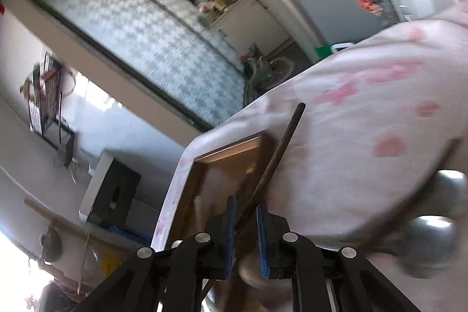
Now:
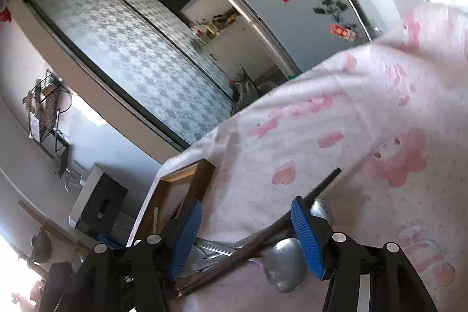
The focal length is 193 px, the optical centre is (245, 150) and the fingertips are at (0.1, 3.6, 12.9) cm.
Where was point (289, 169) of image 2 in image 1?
[391, 139]
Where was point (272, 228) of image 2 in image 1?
[396, 210]
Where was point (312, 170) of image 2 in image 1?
[421, 141]
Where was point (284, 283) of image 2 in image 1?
[427, 267]
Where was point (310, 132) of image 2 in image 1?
[402, 99]
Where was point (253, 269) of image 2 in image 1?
[377, 261]
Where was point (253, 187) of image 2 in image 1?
[349, 162]
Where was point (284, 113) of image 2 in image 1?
[359, 79]
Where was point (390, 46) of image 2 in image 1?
[457, 24]
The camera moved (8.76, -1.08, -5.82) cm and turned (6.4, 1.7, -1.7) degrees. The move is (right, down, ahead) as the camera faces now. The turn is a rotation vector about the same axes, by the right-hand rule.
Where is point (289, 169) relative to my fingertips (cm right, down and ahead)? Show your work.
Same point in image 1: (391, 139)
Lens distortion: too large to triangulate
Depth by eye: about 20.7 cm
Right of the camera = (x - centre x) * depth / focal length = (289 - 245) * 20.7 / 193 = 4.7 cm
Down from the camera = (y - centre y) * depth / focal length = (169 - 150) * 20.7 / 193 = 2.0 cm
From the fingertips = (right, down, depth) - fingertips = (4.7, 2.0, 20.7) - (0.1, 3.6, 12.9) = (4.6, -1.6, 7.8) cm
Would the fingertips close on that exact spot? no
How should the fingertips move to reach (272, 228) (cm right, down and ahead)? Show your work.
Same point in image 1: (396, 210)
Lens distortion: too large to triangulate
Depth by eye: about 16.1 cm
Right of the camera: about 2.4 cm
Down from the camera: about 7.0 cm
From the fingertips = (right, down, depth) - fingertips = (2.4, 7.0, 16.1) - (0.1, 3.6, 12.9) = (2.3, 3.4, 3.2) cm
Would the fingertips close on that exact spot? no
